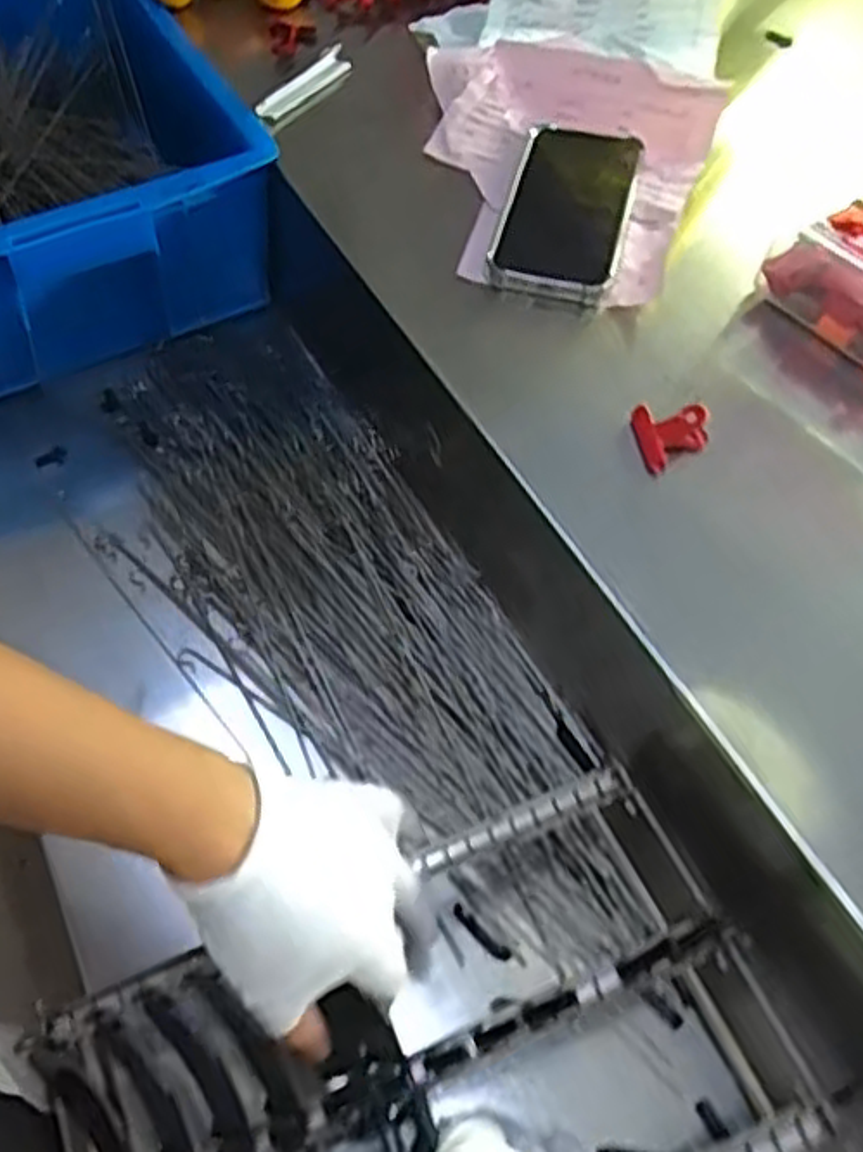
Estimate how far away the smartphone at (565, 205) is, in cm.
63.1
